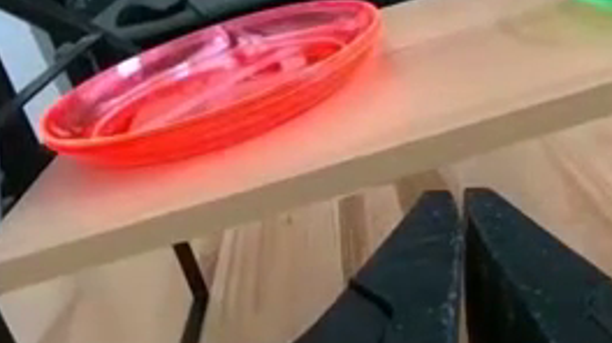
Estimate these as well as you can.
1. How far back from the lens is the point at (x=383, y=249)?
8.5 cm.
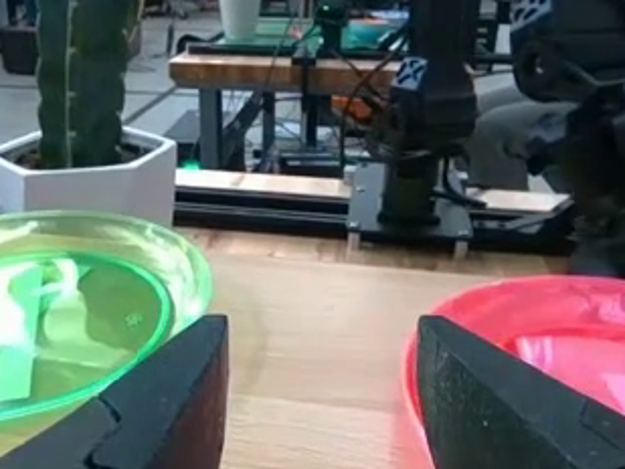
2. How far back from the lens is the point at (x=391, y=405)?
23.3 cm.
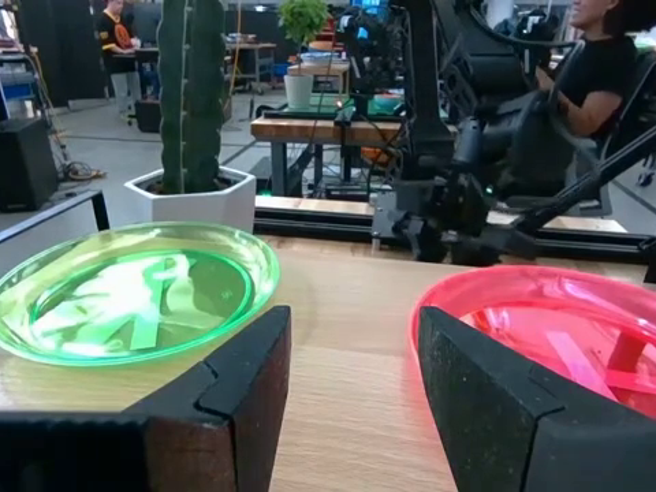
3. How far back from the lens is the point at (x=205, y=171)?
49.6 cm.
